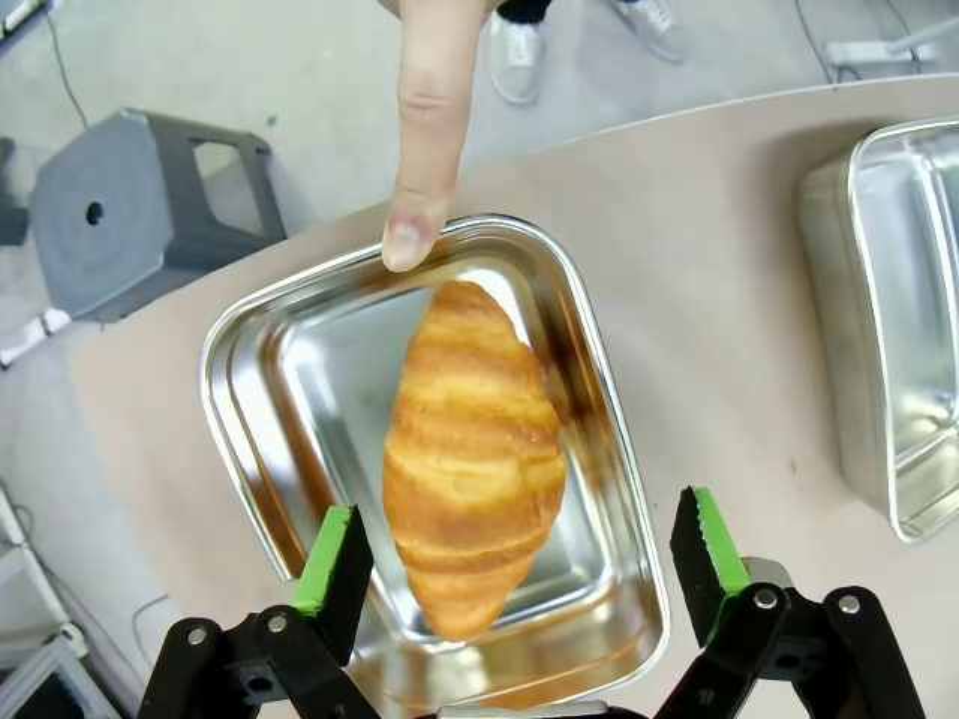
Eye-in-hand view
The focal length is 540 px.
Q: What distance is the bread from the camera at? No need to be exact.
A: 7 in.
Q: Depth reading at the container? No need to be exact.
A: 7 in.
Q: Would a 1 in slot accommodate the bread widthwise? Reply YES or NO.
A: NO.
